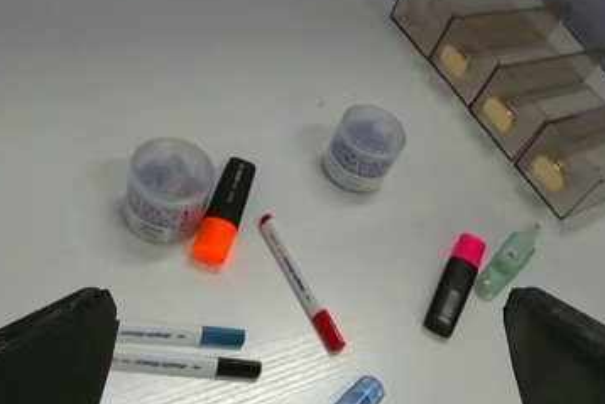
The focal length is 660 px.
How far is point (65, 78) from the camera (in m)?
0.543
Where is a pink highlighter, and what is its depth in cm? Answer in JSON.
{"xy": [452, 284], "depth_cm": 53.9}
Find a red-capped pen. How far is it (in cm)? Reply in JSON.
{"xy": [299, 281], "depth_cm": 50.1}
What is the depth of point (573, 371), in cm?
10.9
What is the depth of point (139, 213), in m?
0.459
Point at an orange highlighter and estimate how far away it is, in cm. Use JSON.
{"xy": [220, 213], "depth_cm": 50.0}
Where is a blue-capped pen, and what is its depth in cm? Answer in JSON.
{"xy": [179, 335], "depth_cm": 43.6}
